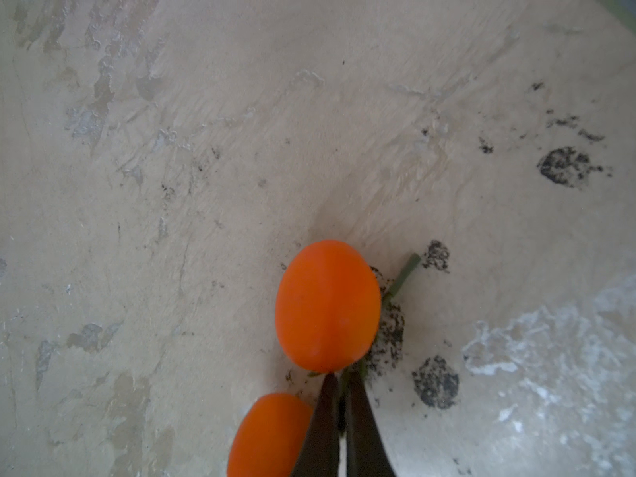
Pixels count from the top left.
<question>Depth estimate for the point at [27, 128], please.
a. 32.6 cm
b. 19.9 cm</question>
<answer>b</answer>
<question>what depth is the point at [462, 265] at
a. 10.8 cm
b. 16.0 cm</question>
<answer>a</answer>
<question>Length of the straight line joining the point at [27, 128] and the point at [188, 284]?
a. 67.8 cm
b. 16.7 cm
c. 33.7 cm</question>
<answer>b</answer>
